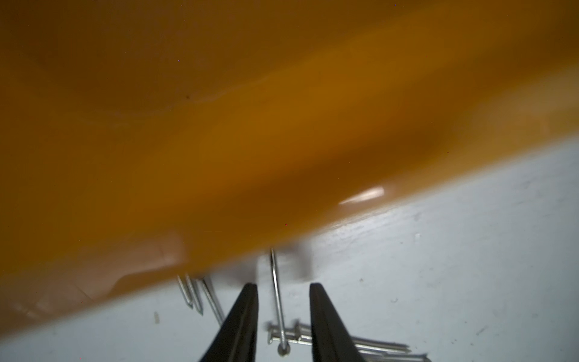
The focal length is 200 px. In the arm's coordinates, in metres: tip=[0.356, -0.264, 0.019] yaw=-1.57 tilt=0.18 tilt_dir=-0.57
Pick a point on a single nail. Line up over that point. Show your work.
Single nail: at (277, 301)
Spot straight below the gripper: (286, 282)
Error right in the picture ≈ -0.005 m
Error up in the picture ≈ -0.011 m
Picture right, in the arm's axes = (cos(yaw), sin(yaw)) = (cos(-1.57), sin(-1.57)) = (0.001, -1.000)
Picture up, in the arm's axes = (-sin(yaw), cos(yaw)) = (1.000, 0.001)
Move = error right * picture right + error up * picture up = -0.005 * (0.001, -1.000) + (-0.011) * (1.000, 0.001) = (-0.011, 0.005) m
Goal = tip + move = (0.356, -0.264) + (-0.011, 0.005) = (0.345, -0.259) m
Distance to move = sqrt((-0.011)^2 + 0.005^2) = 0.012 m
Lined up already (within 0.02 m)? 0.012 < 0.02, so yes
